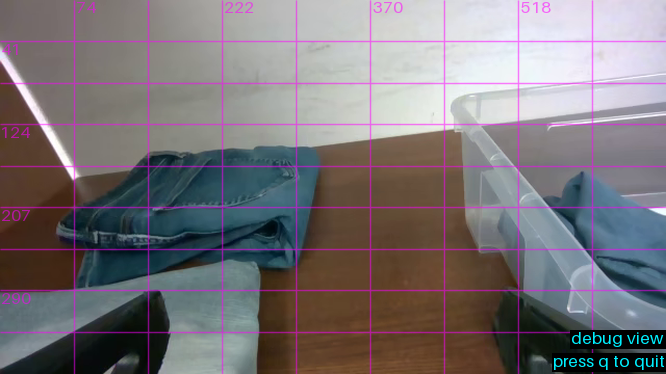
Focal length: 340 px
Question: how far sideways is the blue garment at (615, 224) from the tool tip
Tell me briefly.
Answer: Approximately 8 in right.

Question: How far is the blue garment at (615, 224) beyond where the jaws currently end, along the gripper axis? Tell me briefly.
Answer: Around 6 in forward.

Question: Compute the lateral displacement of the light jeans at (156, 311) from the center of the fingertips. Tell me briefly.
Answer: 2 in left, approximately.

